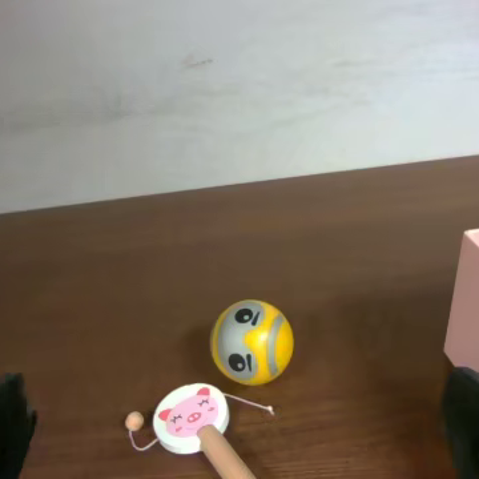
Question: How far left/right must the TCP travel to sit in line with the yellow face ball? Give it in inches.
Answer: right 0.3 inches

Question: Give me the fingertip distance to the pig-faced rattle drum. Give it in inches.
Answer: approx. 8.1 inches

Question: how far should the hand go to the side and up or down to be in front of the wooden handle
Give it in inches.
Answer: left 0.5 inches, then down 6.0 inches

